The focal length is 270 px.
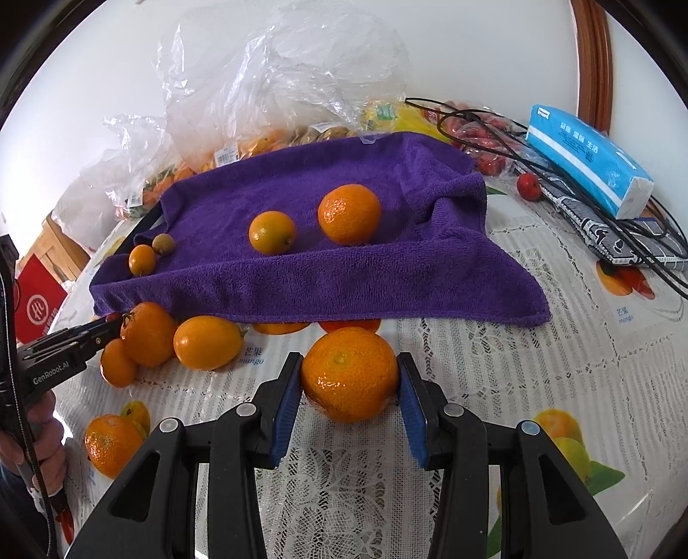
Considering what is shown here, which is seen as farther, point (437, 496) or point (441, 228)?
point (441, 228)

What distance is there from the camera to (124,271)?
210 millimetres

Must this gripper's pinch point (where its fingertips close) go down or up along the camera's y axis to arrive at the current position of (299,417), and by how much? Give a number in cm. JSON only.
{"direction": "down", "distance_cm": 2.4}

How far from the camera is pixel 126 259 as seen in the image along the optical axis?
213 mm

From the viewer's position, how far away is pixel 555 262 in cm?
14.6

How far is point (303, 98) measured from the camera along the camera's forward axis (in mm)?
262

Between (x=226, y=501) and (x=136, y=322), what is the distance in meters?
0.141

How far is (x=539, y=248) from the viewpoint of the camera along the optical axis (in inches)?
6.19

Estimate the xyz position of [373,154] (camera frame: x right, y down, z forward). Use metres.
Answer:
(0.027, -0.151, 0.262)

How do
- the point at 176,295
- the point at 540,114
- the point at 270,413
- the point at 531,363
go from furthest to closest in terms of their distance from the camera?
the point at 540,114
the point at 176,295
the point at 531,363
the point at 270,413

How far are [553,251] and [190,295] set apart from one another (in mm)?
257

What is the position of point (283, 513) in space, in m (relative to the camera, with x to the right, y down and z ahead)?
(-0.029, 0.097, 0.083)

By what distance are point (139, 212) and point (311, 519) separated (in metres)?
0.495

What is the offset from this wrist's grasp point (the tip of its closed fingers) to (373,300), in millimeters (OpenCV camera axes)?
(12, -32, 10)

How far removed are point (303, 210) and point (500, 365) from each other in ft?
0.643

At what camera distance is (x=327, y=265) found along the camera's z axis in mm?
131

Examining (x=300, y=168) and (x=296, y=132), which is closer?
(x=300, y=168)

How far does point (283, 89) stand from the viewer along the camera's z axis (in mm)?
246

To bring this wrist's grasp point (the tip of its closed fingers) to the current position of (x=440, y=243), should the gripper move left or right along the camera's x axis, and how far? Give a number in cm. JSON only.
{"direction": "right", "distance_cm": 4.3}

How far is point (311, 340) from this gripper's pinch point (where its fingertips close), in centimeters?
2.8

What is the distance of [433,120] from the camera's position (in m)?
0.295

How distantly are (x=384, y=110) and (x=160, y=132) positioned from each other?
29.8 centimetres

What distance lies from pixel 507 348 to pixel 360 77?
30.4 centimetres

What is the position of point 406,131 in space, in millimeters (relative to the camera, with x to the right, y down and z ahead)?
(62, -176, 247)

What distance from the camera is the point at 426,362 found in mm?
124

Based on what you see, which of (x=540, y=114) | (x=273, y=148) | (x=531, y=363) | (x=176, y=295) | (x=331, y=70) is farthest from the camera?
(x=273, y=148)

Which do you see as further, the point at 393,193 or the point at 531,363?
the point at 393,193
